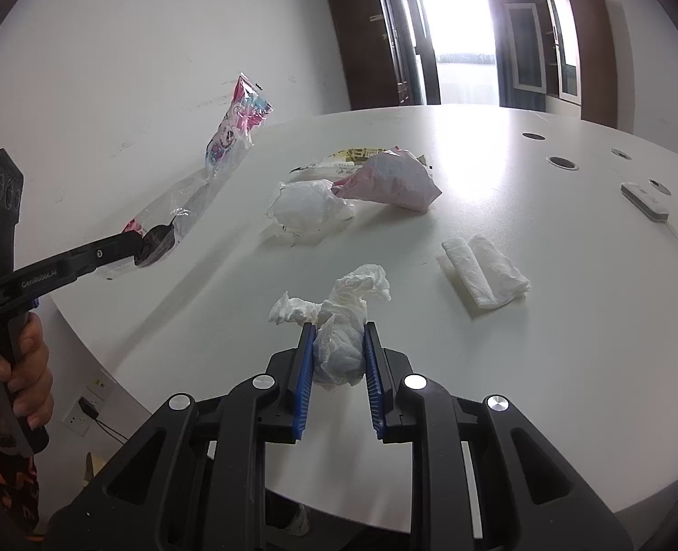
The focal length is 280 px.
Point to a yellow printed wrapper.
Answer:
(353, 155)

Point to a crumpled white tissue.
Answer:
(340,312)

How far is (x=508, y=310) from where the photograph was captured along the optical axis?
0.171 m

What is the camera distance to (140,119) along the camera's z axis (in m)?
0.628

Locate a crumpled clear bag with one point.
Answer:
(308, 209)

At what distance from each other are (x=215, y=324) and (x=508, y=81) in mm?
3354

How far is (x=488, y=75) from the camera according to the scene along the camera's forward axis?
213.1 cm

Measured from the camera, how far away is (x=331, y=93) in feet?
5.552

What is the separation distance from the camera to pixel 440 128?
0.594 metres

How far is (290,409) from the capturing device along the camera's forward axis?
70mm

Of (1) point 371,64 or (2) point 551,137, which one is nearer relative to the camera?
(2) point 551,137

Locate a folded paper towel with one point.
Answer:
[486,270]

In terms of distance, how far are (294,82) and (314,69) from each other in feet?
0.990

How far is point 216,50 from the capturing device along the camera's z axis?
0.803 m

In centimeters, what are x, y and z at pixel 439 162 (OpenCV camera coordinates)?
(16.2, -18.1, 40.2)

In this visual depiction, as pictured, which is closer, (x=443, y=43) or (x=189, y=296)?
(x=189, y=296)

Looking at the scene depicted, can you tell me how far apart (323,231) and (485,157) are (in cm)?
32.6

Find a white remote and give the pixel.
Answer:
(645, 198)

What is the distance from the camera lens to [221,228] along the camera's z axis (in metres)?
0.359

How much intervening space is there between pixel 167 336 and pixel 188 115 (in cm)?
96.7

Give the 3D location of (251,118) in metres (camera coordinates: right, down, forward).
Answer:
(-0.068, -0.122, 0.184)

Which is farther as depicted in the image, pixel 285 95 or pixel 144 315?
pixel 285 95
